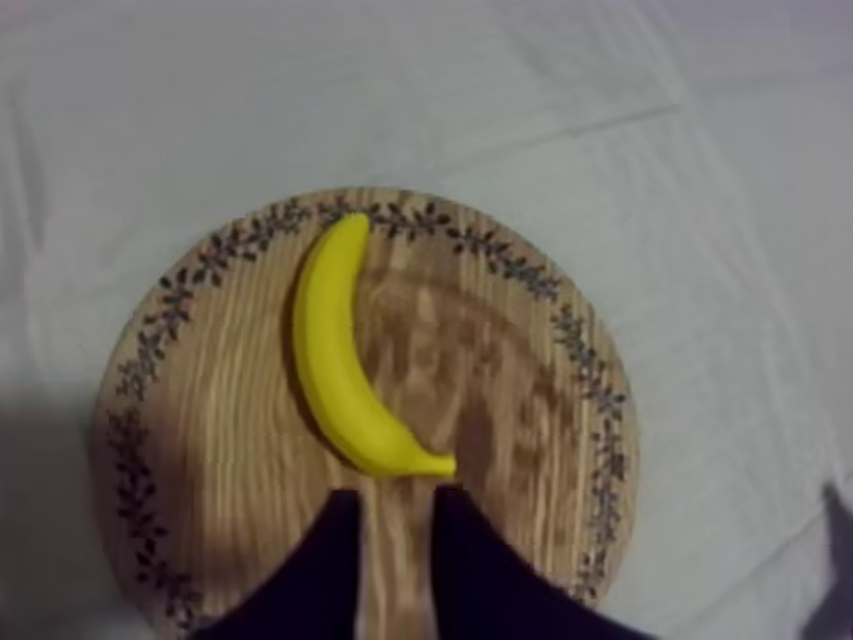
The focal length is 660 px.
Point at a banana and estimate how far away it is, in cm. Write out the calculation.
Pixel: (375, 441)
Endpoints: (315, 246), (396, 474)
Size in the image = sqrt((396 - 315)^2 + (474 - 246)^2) = 242 px
Physical size: about 13.7 cm
Depth = focal length * physical size / size in the image = 660 * 13.7 / 242 = 37.4 cm
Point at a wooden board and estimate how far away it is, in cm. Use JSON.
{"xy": [486, 351], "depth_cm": 39.7}
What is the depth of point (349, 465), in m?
0.368
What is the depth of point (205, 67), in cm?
41.9
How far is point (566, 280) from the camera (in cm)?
40.9
